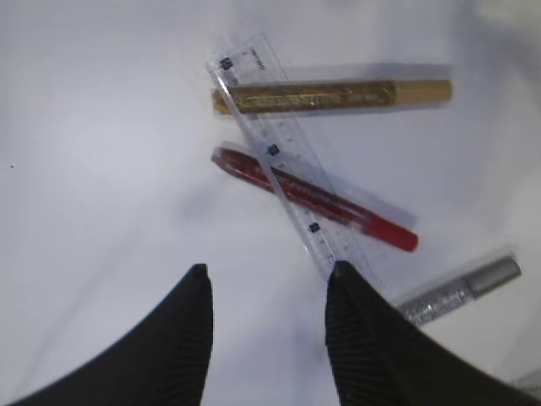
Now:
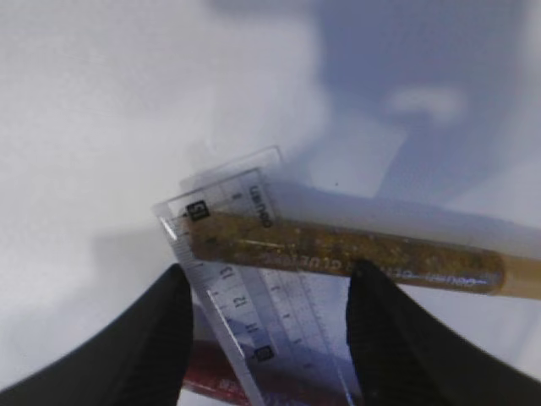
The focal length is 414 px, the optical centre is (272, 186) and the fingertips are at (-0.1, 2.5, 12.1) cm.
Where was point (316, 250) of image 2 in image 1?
[284, 95]
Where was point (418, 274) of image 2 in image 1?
[344, 99]
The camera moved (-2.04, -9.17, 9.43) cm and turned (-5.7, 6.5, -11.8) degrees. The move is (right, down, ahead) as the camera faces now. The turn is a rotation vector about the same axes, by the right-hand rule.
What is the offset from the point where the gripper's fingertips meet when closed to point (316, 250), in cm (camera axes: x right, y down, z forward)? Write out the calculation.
In image 1: (284, 95)
Lens distortion: small
Corrected for the turn = (284, 95) rotated by (5.7, -6.5, 11.8) degrees = (260, 51)
Parallax in y = 51 - 250 = -199 px
Pixels from centre = 51 - 186 = -135 px
Depth = (focal length * move down - pixels from centre * move ahead) / parallax = (414 * (-9.17) - (-135) * 9.43) / (-199) = (-3796.38 - (-1273.05)) / (-199) = -2523.33 / (-199) = 12.7 cm
Right of the camera = (x - centre x) * depth / focal length = (316 - 272) * 12.7 / 414 = 1.3 cm
Down from the camera = (y - centre y) * depth / focal length = (250 - 186) * 12.7 / 414 = 2.0 cm
From the fingertips = (right, down, depth) - fingertips = (1.3, 2.0, 12.7) - (-0.1, 2.5, 12.1) = (1.4, -0.5, 0.6) cm
Between the fingers? maybe
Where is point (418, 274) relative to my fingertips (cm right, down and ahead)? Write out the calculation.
In image 1: (344, 99)
Lens distortion: small
Corrected for the turn = (344, 99) rotated by (5.7, -6.5, 11.8) degrees = (318, 69)
Parallax in y = 69 - 274 = -205 px
Pixels from centre = 69 - 186 = -117 px
Depth = (focal length * move down - pixels from centre * move ahead) / parallax = (414 * (-9.17) - (-117) * 9.43) / (-205) = (-3796.38 - (-1103.31)) / (-205) = -2693.07 / (-205) = 13.1 cm
Right of the camera = (x - centre x) * depth / focal length = (418 - 272) * 13.1 / 414 = 4.6 cm
Down from the camera = (y - centre y) * depth / focal length = (274 - 186) * 13.1 / 414 = 2.8 cm
From the fingertips = (right, down, depth) - fingertips = (4.6, 2.8, 13.1) - (-0.1, 2.5, 12.1) = (4.7, 0.3, 1.0) cm
Between the fingers? maybe
